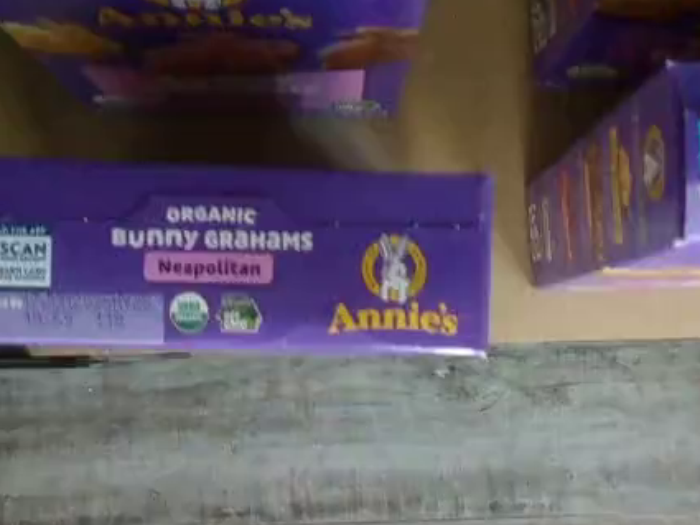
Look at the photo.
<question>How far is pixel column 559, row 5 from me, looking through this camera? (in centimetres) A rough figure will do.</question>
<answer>Its depth is about 40 cm.</answer>
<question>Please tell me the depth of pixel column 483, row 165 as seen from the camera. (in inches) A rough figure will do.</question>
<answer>Maybe 18 in.</answer>
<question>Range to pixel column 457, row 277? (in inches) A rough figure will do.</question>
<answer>I'd say 10 in.</answer>
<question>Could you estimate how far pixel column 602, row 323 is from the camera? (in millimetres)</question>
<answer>444 mm from the camera.</answer>
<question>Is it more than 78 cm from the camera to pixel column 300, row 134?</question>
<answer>no</answer>
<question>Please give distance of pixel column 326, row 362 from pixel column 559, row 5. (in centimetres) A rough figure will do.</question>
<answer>I'd say 21 cm.</answer>
